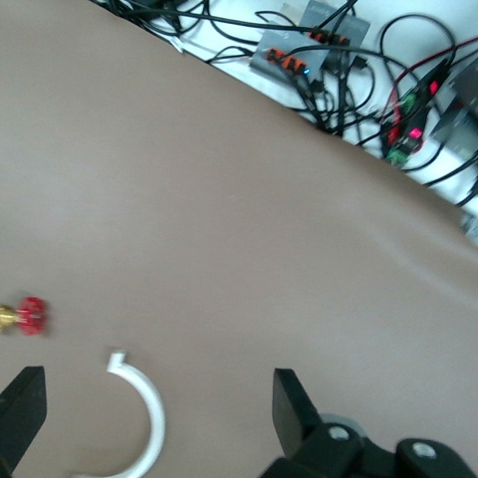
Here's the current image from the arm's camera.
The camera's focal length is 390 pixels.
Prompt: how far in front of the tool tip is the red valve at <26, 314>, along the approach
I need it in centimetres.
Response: 32.2 centimetres

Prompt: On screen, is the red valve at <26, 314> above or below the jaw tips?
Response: above

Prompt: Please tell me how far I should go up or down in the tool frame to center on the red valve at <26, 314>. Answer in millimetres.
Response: down by 57 millimetres

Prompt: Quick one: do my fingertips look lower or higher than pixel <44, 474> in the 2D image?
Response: higher

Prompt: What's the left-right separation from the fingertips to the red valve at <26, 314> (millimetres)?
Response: left by 190 millimetres

